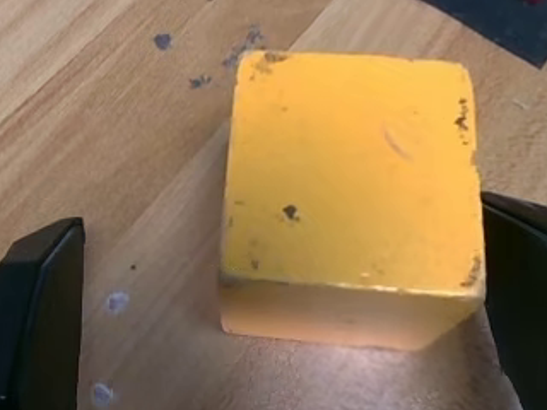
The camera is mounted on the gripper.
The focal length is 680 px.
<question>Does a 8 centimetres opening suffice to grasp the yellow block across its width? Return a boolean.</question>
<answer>True</answer>
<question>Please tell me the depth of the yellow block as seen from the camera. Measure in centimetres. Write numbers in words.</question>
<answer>Ten centimetres</answer>
